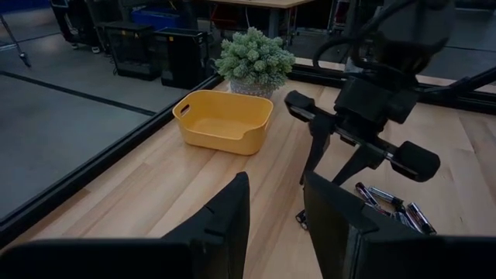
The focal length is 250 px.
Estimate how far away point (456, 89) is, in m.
0.518
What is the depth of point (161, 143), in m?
0.430
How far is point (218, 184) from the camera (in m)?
0.355
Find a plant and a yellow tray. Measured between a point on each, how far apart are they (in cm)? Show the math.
Plant: at (253, 63), depth ≈ 46.3 cm
Yellow tray: at (222, 117), depth ≈ 47.9 cm
Difference in the image plane ≈ 11.5 cm
Depth difference = 47.9 - 46.3 = 1.6 cm
Distance = sqrt(difference in the image plane^2 + depth difference^2) = sqrt(11.5^2 + 1.6^2) = 11.6 cm
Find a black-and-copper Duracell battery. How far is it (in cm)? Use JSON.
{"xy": [412, 208], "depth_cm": 31.2}
